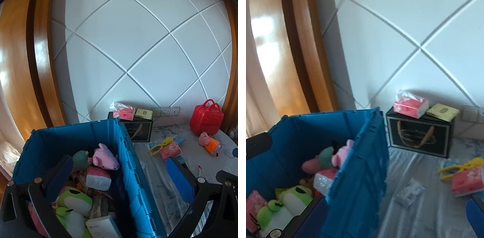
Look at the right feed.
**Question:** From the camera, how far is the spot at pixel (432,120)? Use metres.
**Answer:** Its depth is about 0.598 m.

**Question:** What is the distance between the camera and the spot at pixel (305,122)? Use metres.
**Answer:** Approximately 0.624 m.

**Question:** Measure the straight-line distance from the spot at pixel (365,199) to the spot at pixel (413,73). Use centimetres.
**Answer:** roughly 56.5 cm

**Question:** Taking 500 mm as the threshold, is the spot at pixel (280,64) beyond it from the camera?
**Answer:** yes

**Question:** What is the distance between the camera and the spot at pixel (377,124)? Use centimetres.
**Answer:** It's about 44.6 cm away.

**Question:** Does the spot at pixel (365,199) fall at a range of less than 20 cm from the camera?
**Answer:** no

